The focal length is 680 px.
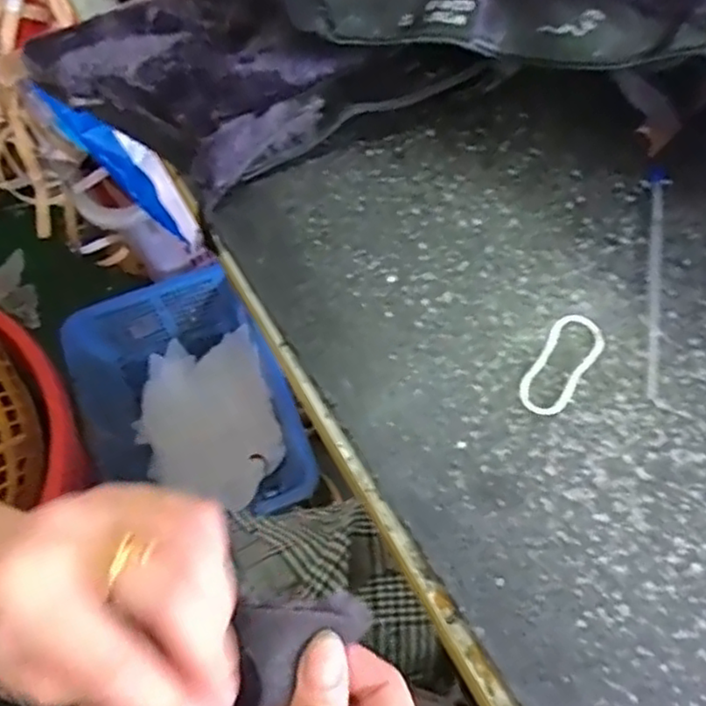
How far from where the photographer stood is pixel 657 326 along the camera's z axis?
0.30 meters

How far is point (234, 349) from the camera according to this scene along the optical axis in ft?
3.71

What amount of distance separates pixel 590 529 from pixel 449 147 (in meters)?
0.19

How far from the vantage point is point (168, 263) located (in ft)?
3.65

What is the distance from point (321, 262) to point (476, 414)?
0.334 feet

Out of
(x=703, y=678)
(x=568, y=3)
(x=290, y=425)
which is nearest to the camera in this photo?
(x=703, y=678)

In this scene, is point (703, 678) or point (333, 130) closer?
point (703, 678)

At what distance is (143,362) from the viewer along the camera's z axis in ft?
3.99

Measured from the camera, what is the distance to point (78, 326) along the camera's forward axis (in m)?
1.10

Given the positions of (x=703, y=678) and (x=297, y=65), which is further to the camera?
(x=297, y=65)

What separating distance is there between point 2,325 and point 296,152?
700mm

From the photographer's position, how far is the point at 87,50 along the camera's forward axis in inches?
14.09

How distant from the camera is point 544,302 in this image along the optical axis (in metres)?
0.31

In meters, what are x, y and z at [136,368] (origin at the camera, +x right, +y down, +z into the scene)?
(-0.387, 0.028, 1.220)

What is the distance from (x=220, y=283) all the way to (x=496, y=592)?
0.94m

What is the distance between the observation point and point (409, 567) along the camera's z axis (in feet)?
0.96

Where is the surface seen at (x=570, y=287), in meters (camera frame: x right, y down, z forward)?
(0.100, -0.030, 0.313)

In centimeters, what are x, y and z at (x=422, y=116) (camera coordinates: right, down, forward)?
(3.6, -12.2, 35.2)

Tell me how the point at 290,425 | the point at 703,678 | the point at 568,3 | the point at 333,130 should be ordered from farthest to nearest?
the point at 290,425
the point at 333,130
the point at 568,3
the point at 703,678

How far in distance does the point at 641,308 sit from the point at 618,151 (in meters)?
0.09

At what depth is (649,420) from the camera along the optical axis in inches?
11.35

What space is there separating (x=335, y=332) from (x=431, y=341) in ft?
0.14
